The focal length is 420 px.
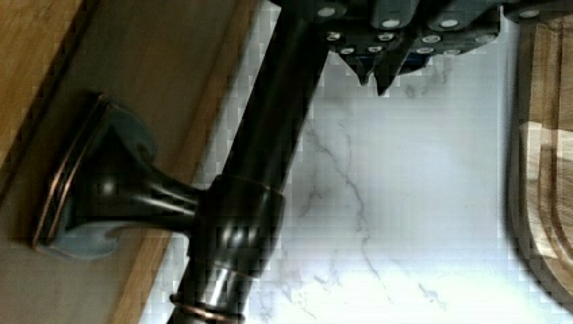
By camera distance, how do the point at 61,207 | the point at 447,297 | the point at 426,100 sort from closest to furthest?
the point at 61,207 → the point at 447,297 → the point at 426,100

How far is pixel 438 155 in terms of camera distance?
215mm

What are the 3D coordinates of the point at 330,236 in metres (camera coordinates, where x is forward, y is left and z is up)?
(0.206, -0.019, -0.039)

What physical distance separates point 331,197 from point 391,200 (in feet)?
0.10

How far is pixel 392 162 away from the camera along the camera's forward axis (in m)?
0.21

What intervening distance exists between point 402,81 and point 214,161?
109mm

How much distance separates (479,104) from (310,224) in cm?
11.0

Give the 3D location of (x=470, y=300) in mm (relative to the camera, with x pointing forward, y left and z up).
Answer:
(197, -84, -67)

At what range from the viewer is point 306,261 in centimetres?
20.3

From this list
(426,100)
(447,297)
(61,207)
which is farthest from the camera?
(426,100)

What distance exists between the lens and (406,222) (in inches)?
8.15

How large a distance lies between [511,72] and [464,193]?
0.07 metres

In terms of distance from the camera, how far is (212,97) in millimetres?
206

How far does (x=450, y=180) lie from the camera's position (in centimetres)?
21.2

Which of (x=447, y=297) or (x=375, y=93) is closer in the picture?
(x=447, y=297)

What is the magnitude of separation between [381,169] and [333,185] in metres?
0.03

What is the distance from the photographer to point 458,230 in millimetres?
205

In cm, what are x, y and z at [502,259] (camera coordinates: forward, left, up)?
(20.1, -10.0, -4.9)

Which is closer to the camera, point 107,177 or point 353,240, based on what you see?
point 107,177

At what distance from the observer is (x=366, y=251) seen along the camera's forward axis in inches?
8.02

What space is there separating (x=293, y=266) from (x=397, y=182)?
0.07 m

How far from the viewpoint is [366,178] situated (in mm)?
213

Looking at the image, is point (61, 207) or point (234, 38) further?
point (234, 38)
